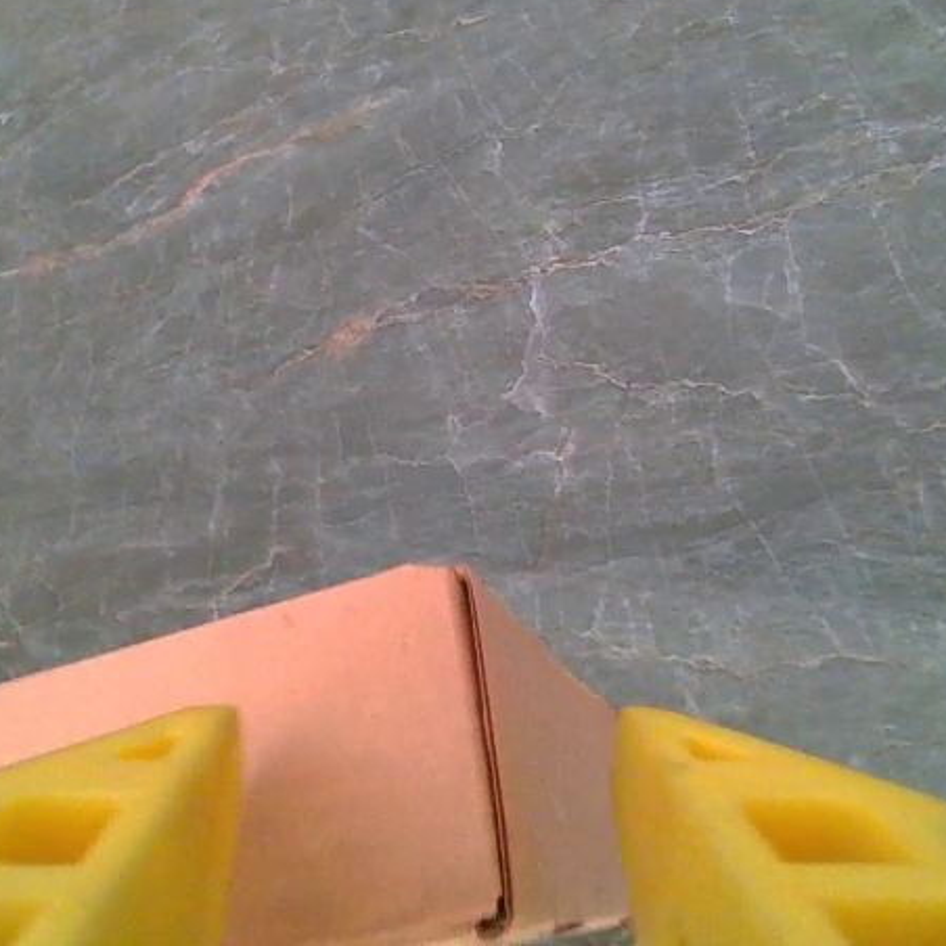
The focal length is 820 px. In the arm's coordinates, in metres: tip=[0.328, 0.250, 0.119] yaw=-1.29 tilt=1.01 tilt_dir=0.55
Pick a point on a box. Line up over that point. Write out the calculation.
Box: at (428, 758)
Where the gripper would land: (432, 744)
Error right in the picture ≈ 0.000 m
Error up in the picture ≈ -0.001 m
Picture right, in the arm's axes = (cos(yaw), sin(yaw)) = (cos(-1.29), sin(-1.29)) = (0.277, -0.961)
Picture up, in the arm's axes = (-sin(yaw), cos(yaw)) = (0.961, 0.277)
Move = error right × picture right + error up × picture up = 0.000 × (0.277, -0.961) + (-0.001) × (0.961, 0.277) = (-0.001, 0.000) m
Target = tip + move = (0.328, 0.250) + (-0.001, 0.000) = (0.327, 0.250) m
Distance to move = √((-0.001)² + 0.000²) = 0.001 m
Lined up before the move (within 0.02 m)? 0.001 < 0.02, so yes
